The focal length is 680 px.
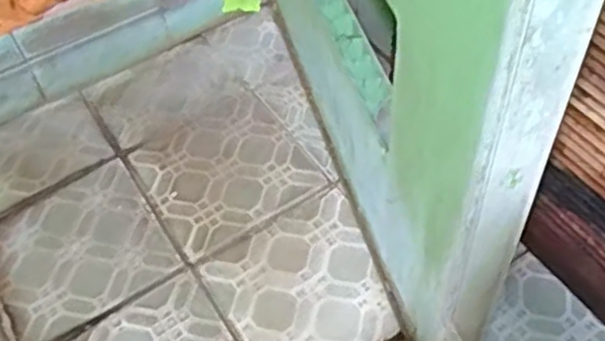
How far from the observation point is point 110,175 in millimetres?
895

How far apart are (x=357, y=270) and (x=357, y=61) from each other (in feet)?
0.796

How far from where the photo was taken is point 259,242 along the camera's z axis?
2.700 ft

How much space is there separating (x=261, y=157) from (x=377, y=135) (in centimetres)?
29.5

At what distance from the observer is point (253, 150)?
2.984 feet

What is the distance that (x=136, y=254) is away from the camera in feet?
2.706

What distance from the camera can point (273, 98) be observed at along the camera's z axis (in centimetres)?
96.9

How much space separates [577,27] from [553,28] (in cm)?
1.3

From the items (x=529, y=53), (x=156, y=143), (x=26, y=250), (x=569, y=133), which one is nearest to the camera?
(x=529, y=53)

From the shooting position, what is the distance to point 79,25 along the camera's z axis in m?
0.994

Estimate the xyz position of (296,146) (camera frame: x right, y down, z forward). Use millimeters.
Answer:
(-9, -33, 906)

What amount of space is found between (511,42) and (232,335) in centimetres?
52.3

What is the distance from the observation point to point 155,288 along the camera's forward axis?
795 millimetres

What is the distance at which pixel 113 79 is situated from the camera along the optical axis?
3.313ft

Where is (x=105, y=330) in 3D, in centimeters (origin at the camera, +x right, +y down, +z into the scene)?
(-21.8, 17.5, 76.9)

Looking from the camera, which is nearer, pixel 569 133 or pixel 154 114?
pixel 569 133

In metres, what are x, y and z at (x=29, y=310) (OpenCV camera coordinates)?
(-0.312, 0.158, 0.793)

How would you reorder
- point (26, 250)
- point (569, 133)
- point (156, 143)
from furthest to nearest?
point (156, 143) > point (26, 250) > point (569, 133)

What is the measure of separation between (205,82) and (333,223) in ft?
1.018

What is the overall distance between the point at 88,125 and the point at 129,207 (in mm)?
169

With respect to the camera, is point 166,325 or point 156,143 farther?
point 156,143

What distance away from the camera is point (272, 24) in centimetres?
107.0
